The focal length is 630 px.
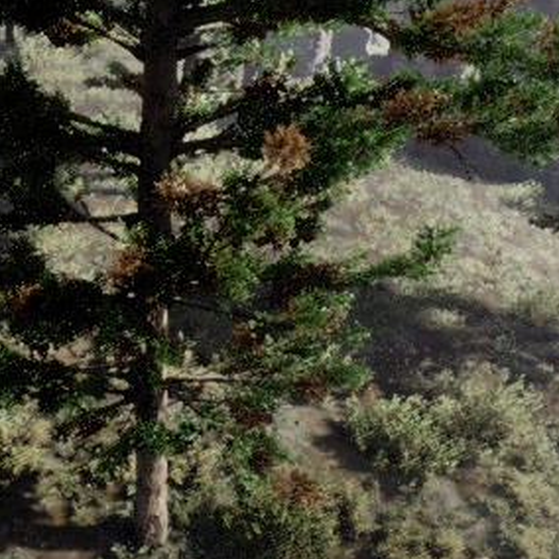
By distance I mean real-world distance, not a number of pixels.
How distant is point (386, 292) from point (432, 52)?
9595 millimetres

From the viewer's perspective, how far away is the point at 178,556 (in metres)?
6.93

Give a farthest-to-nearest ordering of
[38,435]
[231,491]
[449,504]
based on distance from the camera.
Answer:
[449,504] → [38,435] → [231,491]

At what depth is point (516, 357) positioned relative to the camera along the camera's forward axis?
41.5ft

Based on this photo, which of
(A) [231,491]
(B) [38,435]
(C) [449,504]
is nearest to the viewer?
(A) [231,491]

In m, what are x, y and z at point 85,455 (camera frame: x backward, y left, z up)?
(-8.14, 2.67, -2.43)

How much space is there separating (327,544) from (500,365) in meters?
6.10

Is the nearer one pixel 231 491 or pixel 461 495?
pixel 231 491

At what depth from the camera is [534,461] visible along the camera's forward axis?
32.3 ft

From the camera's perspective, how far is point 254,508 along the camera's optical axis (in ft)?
24.3

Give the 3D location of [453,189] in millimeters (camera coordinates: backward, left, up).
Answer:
(-19953, -4938, 2391)

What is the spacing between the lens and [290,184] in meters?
3.39

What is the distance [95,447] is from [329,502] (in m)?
3.28

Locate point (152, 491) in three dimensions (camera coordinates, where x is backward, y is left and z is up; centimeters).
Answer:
(-668, 143, -239)

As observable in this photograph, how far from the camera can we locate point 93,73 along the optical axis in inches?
920

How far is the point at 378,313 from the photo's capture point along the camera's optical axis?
1295cm

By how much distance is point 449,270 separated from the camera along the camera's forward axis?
15049 mm

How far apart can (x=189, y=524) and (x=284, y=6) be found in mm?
5672

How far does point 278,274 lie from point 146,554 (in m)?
3.83

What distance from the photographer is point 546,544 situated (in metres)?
8.18

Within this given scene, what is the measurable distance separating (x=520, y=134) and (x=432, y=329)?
26.3 feet
